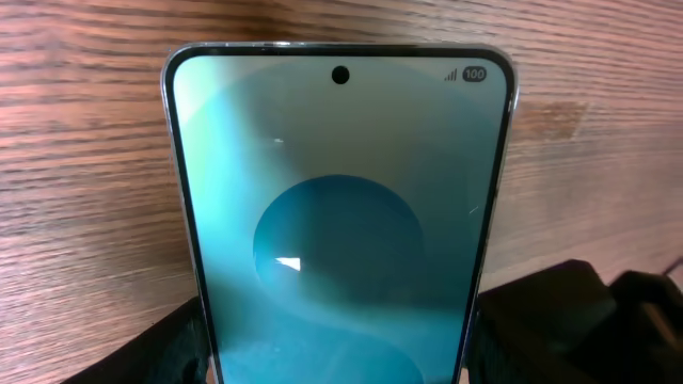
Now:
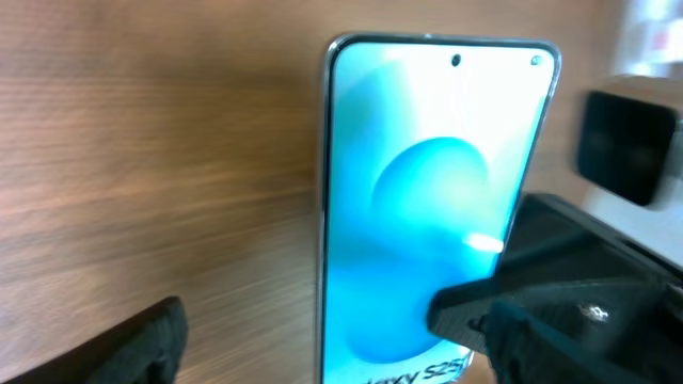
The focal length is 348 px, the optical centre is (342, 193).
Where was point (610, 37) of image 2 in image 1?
out of view
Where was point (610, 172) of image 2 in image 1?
moved
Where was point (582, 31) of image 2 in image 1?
out of view
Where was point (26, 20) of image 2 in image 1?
out of view
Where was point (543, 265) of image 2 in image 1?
out of view
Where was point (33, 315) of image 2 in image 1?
out of view
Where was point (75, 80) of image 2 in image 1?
out of view
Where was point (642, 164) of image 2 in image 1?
out of view
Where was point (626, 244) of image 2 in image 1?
out of view
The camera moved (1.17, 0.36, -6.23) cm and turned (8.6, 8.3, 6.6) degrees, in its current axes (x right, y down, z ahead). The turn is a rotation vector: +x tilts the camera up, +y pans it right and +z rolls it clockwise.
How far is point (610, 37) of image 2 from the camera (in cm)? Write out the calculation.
Same point in image 1: out of view, so can't triangulate
Depth: about 35.1 cm
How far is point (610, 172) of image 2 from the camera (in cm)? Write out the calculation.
Same point in image 1: it moved, so can't triangulate
Depth: about 13.5 cm
